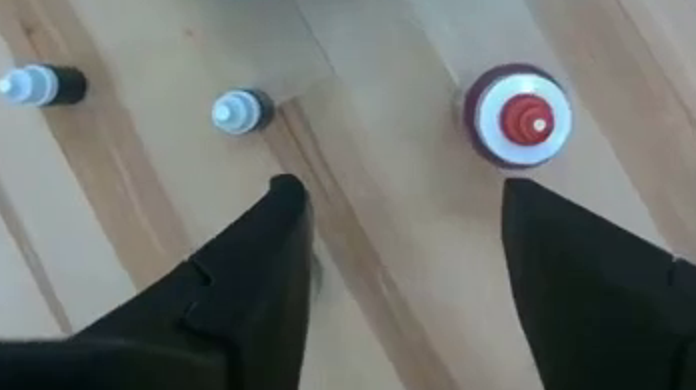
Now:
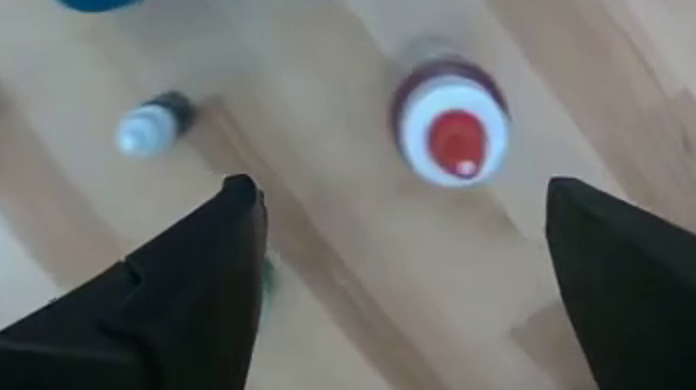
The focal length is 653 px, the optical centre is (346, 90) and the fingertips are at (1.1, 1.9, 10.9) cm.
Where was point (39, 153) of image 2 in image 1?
[126, 127]
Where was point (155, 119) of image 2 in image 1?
[246, 101]
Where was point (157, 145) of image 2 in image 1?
[244, 121]
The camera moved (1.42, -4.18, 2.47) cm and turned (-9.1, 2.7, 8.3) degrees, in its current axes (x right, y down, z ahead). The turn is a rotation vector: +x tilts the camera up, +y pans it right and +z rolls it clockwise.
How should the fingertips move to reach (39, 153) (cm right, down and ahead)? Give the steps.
Match in image 1: (126, 127)
Lens distortion: small
With the camera's turn undone = (126, 127) rotated by (9.1, -2.7, -8.3) degrees = (92, 57)
Parallax in y = 57 - 153 = -96 px
Pixels from centre = 57 - 90 = -33 px
Depth = (focal length * move down - pixels from centre * move ahead) / parallax = (653 * (-4.18) - (-33) * 2.47) / (-96) = (-2729.54 - (-81.51)) / (-96) = -2648.03 / (-96) = 27.6 cm
Right of the camera = (x - centre x) * depth / focal length = (39 - 346) * 27.6 / 653 = -13.0 cm
Down from the camera = (y - centre y) * depth / focal length = (153 - 90) * 27.6 / 653 = 2.7 cm
Offset = (right, down, depth) - fingertips = (-13.0, 2.7, 27.6) - (1.1, 1.9, 10.9) = (-14.1, 0.8, 16.7) cm
Is that point where the fingertips would close? no
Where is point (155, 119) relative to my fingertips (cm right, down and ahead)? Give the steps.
Match in image 1: (246, 101)
Lens distortion: small
With the camera's turn undone = (246, 101) rotated by (9.1, -2.7, -8.3) degrees = (208, 14)
Parallax in y = 14 - 119 = -105 px
Pixels from centre = 14 - 90 = -76 px
Depth = (focal length * move down - pixels from centre * move ahead) / parallax = (653 * (-4.18) - (-76) * 2.47) / (-105) = (-2729.54 - (-187.72)) / (-105) = -2541.82 / (-105) = 24.2 cm
Right of the camera = (x - centre x) * depth / focal length = (155 - 346) * 24.2 / 653 = -7.1 cm
Down from the camera = (y - centre y) * depth / focal length = (119 - 90) * 24.2 / 653 = 1.1 cm
Offset = (right, down, depth) - fingertips = (-7.1, 1.1, 24.2) - (1.1, 1.9, 10.9) = (-8.2, -0.8, 13.3) cm
Is that point where the fingertips would close? no
